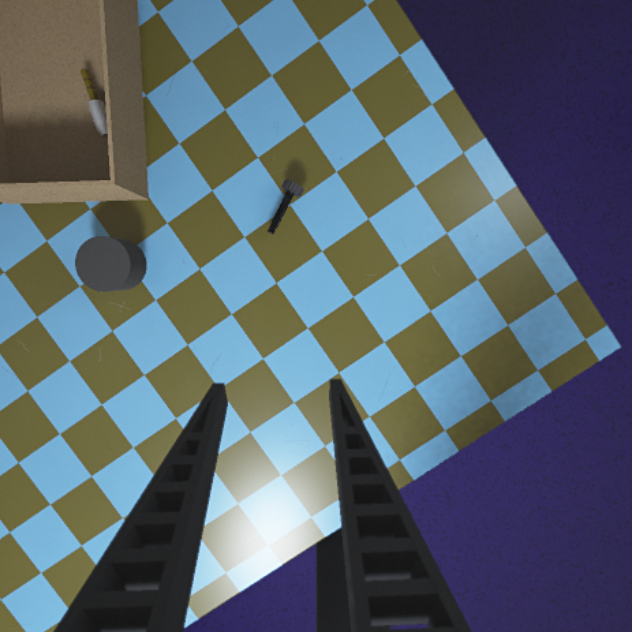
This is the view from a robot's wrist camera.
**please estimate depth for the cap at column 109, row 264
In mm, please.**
313 mm

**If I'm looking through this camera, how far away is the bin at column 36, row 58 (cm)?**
32.1 cm

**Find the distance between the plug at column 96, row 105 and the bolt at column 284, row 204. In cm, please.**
18.4 cm

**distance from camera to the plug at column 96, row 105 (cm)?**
31.4 cm

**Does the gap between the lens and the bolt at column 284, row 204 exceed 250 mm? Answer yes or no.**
yes

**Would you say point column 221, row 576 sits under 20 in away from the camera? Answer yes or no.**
yes

